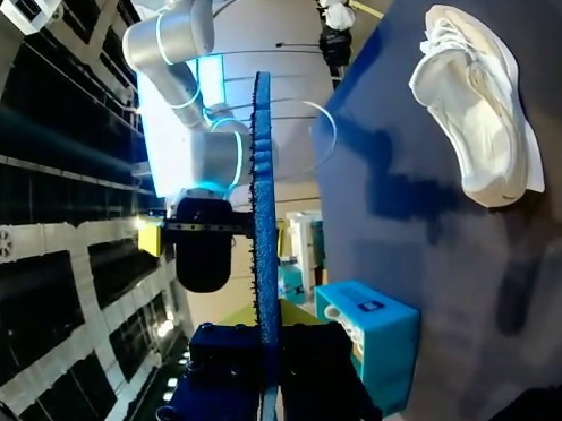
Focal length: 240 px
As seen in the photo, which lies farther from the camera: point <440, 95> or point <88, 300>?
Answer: point <88, 300>
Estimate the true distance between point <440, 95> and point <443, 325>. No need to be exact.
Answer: 384 mm
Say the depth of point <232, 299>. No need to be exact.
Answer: 2465 mm
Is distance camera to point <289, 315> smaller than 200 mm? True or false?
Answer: true
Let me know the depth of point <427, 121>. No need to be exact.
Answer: 351 mm
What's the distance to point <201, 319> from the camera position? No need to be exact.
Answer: 2461 mm
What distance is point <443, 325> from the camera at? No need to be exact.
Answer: 331 mm
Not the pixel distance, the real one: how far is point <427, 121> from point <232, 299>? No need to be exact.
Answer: 2525 mm
